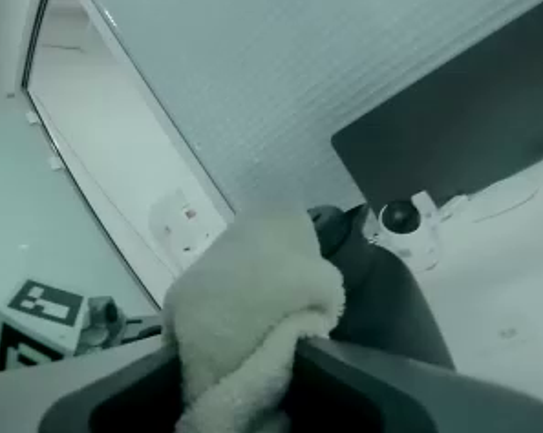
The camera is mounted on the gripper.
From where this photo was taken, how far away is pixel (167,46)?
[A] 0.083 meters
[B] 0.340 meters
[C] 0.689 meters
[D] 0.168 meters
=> C
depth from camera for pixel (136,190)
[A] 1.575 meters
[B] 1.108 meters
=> A
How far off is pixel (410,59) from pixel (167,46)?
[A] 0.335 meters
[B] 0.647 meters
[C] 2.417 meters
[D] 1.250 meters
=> B
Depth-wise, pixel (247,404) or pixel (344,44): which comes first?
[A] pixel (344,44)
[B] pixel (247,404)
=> B
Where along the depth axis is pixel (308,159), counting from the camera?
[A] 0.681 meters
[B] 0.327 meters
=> A
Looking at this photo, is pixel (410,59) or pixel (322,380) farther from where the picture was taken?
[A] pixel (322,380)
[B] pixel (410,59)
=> B
